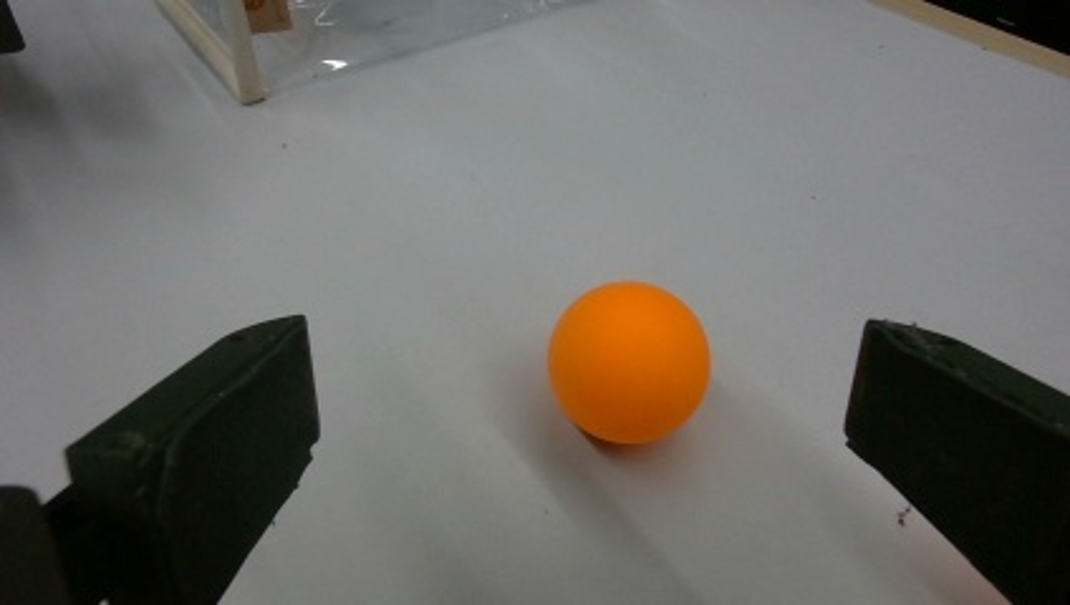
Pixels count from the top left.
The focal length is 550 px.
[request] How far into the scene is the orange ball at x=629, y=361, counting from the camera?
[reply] 0.121 meters
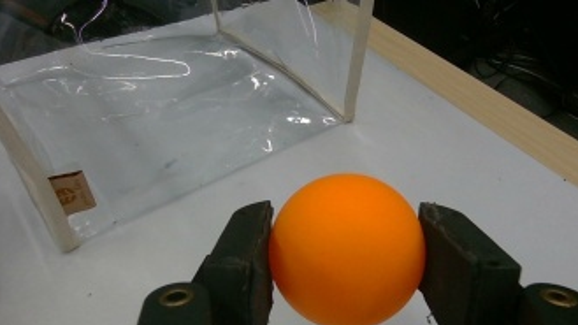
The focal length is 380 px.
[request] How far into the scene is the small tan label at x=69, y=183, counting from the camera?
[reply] 0.214 meters
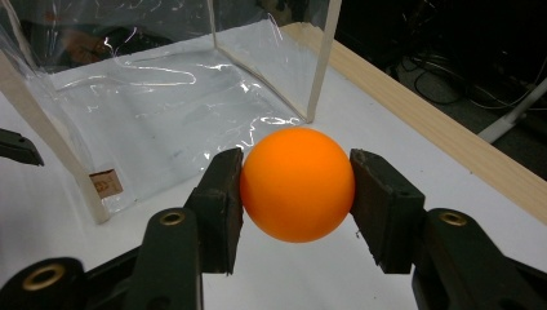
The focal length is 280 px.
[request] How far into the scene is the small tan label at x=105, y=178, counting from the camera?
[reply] 0.215 meters
